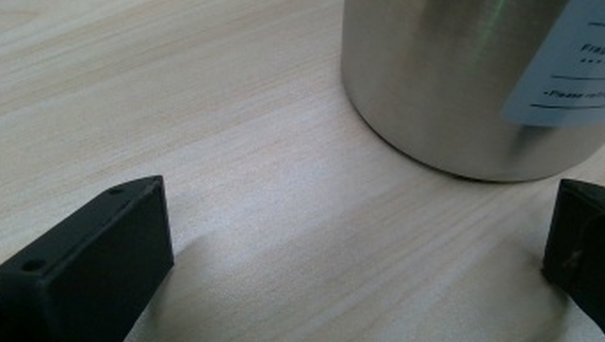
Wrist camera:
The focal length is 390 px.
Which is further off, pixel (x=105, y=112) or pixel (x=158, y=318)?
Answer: pixel (x=105, y=112)
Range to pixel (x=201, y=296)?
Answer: 9.3cm
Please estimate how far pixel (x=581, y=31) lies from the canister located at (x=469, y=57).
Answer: 1.9cm
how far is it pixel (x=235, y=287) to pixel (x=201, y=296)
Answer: 0.8cm
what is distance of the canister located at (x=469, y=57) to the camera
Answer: 7.5cm
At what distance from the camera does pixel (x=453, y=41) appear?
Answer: 7.5cm
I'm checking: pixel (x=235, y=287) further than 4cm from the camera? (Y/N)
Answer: Y
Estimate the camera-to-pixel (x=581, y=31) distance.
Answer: 6.2cm
